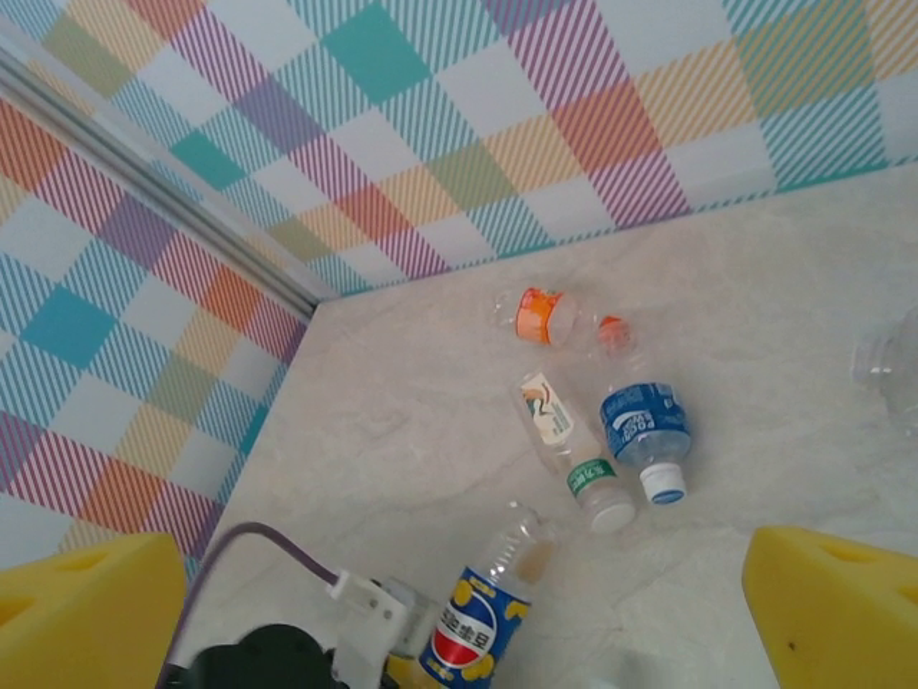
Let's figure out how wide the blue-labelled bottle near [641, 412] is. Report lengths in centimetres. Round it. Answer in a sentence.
The real width of the blue-labelled bottle near [641, 412] is roughly 6 cm.

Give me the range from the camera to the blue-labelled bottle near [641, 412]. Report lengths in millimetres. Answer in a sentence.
The camera is separated from the blue-labelled bottle near [641, 412] by 446 mm.

